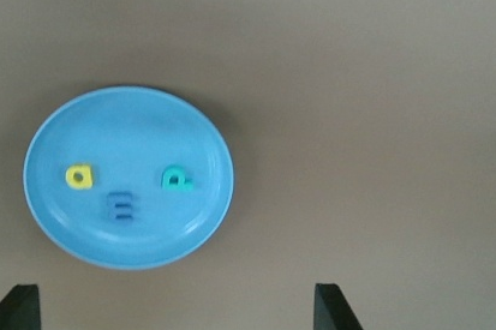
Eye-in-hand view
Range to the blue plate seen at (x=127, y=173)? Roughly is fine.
18 inches

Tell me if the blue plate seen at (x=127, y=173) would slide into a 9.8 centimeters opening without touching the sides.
No

